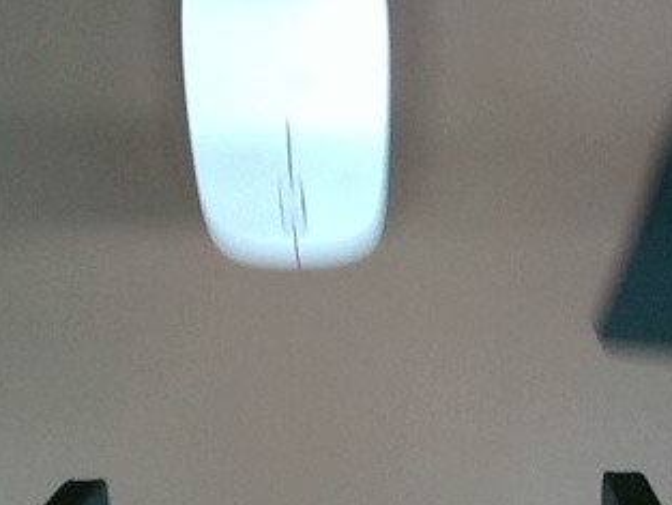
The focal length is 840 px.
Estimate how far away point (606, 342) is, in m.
0.322
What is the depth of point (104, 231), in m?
0.278
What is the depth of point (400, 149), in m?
0.275
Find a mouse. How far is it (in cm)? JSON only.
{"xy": [288, 82], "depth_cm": 24.9}
